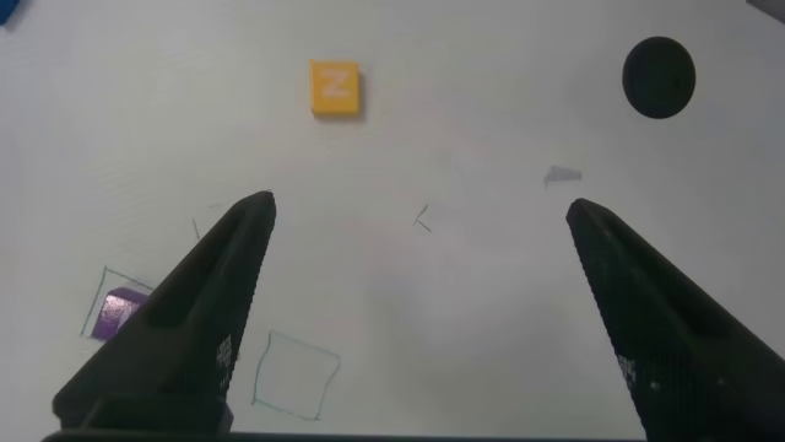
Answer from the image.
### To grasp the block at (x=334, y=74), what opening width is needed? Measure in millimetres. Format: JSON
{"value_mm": 29}

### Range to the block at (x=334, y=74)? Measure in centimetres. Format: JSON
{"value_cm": 24.3}

